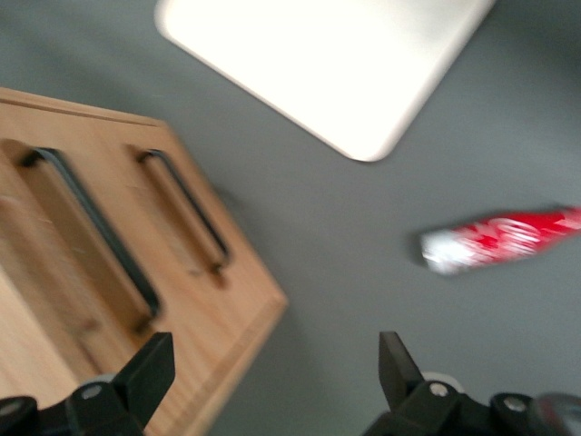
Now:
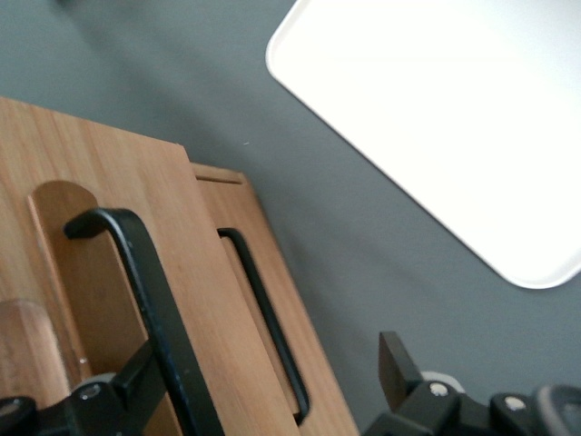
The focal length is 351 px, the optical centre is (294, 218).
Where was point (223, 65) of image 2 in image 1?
[123, 33]
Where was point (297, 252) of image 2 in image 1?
[212, 173]
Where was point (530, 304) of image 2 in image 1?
[371, 173]
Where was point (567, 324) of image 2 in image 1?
[394, 180]
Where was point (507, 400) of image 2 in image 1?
on the gripper
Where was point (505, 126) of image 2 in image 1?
[335, 52]
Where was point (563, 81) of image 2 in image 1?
[365, 15]
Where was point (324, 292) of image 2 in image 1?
[238, 198]
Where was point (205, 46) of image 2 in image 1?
[103, 18]
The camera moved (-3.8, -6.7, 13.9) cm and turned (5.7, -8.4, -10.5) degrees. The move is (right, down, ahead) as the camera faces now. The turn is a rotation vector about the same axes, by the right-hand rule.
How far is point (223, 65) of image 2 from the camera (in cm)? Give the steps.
In image 1: (123, 33)
Lens distortion: small
With the camera's turn undone = (123, 33) rotated by (-5.7, 8.4, 10.5) degrees = (218, 63)
Disparity in x = 218 - 223 = -5 px, too small to triangulate
Depth by eye ~ 42.7 cm
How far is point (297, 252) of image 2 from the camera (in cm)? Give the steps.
In image 1: (212, 173)
Lens distortion: small
With the camera's turn undone = (212, 173) rotated by (-5.7, 8.4, 10.5) degrees = (271, 200)
Disparity in y = 200 - 252 = -52 px
Pixels from centre = 200 - 218 = -18 px
Depth = (focal length * move down - pixels from centre * move ahead) / disparity = (351 * (-6.7) - (-18) * 13.9) / (-52) = (-2351.7 - (-250.2)) / (-52) = -2101.5 / (-52) = 40.4 cm
